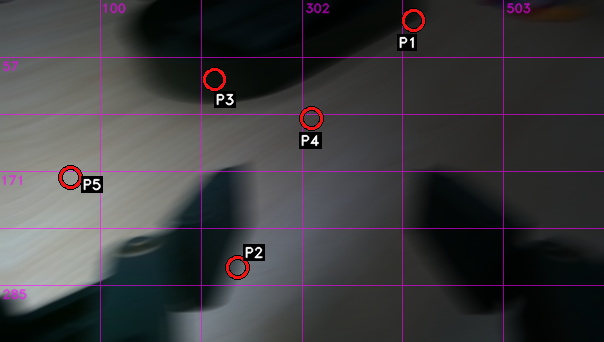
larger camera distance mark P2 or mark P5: mark P5
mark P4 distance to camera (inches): 8.0
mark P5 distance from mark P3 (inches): 4.0
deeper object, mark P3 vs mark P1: mark P1
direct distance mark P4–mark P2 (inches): 4.2
